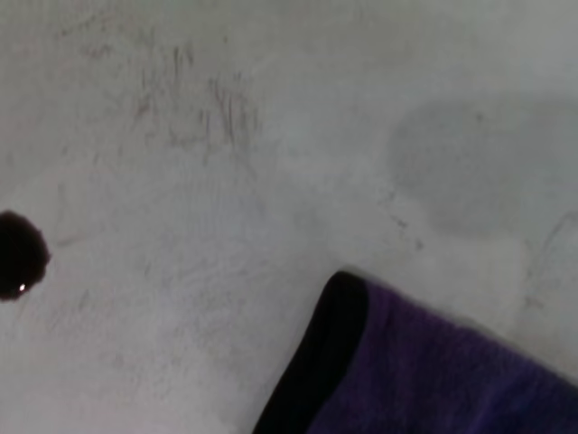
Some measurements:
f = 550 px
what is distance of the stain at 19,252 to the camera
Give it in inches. about 7.3 inches
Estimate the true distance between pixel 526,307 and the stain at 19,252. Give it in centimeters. about 17.4 centimeters
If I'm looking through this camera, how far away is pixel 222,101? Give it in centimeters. about 19.6 centimeters
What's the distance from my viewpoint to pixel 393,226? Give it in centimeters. about 19.3 centimeters
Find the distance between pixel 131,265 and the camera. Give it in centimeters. about 18.7 centimeters
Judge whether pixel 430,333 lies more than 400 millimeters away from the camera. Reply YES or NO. NO
